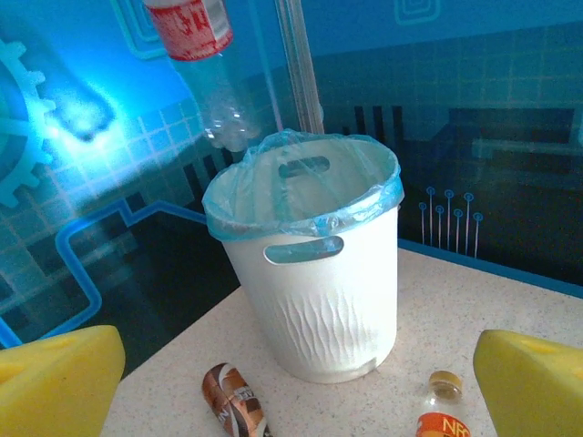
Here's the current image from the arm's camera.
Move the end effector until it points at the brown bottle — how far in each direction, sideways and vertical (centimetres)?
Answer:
Left by 8.6 cm, down by 37.1 cm
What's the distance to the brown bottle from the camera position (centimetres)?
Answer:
Roughly 47.1 cm
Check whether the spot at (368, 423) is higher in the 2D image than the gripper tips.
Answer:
No
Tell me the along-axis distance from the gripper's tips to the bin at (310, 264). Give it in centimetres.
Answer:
Roughly 26.6 cm
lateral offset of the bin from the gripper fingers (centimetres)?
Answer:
Right by 1.5 cm
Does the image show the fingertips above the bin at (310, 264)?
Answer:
No
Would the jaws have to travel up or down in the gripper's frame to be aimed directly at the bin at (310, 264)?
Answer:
Down
